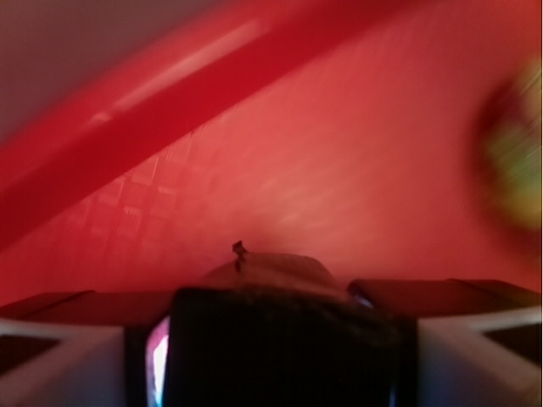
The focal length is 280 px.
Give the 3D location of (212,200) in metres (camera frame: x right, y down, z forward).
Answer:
(-0.016, -0.003, 0.102)

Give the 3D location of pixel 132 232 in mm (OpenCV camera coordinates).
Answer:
(-46, 9, 101)

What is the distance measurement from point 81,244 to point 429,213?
0.420 ft

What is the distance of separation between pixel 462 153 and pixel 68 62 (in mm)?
162

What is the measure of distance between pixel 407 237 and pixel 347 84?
0.061 m

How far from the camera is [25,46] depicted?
113mm

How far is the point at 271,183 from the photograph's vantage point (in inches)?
4.01

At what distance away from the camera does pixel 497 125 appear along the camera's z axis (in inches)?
3.92

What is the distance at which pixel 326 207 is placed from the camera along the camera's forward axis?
0.100 meters

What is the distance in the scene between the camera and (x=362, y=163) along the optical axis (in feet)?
0.333

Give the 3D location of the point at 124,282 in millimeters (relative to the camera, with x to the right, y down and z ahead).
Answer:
(-48, 27, 99)

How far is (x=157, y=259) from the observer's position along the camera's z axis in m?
0.100

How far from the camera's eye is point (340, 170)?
0.333 ft

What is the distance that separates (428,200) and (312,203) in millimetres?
42

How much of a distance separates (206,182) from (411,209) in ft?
0.244

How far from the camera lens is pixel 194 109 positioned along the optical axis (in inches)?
3.96

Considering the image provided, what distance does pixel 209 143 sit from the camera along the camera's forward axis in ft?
0.340

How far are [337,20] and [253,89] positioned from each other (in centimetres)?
4.2
